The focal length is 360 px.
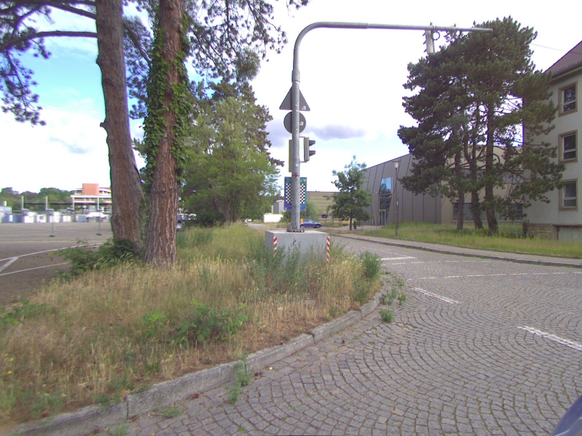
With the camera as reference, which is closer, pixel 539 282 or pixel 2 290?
pixel 2 290

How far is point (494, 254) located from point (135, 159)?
44.9 feet

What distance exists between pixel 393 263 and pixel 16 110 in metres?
13.5

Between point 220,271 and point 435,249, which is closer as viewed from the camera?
point 220,271

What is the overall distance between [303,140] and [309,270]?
3.60m

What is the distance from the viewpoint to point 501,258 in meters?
14.1

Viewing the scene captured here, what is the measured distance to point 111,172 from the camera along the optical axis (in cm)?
879

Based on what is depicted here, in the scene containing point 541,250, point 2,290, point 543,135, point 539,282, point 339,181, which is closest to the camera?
point 2,290

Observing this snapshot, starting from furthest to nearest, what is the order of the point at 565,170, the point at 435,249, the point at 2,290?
1. the point at 565,170
2. the point at 435,249
3. the point at 2,290

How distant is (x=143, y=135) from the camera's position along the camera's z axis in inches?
314

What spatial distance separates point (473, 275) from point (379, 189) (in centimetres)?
5093

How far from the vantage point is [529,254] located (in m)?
14.3

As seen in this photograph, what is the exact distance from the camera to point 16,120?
12.8 meters

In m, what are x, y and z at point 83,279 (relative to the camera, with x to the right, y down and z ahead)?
(-4.01, 1.14, 7.18)

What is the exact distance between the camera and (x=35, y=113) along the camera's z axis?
40.7 ft

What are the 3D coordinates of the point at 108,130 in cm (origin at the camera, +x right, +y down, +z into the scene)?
(-419, -195, 843)

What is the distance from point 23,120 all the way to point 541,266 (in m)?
17.9

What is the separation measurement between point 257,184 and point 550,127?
24384 millimetres

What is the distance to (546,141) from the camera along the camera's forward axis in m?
25.6

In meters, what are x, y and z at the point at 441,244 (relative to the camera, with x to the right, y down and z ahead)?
(7.94, 1.34, 18.71)

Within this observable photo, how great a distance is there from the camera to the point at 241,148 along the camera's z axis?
39.3m

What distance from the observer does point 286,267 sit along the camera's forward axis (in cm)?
667
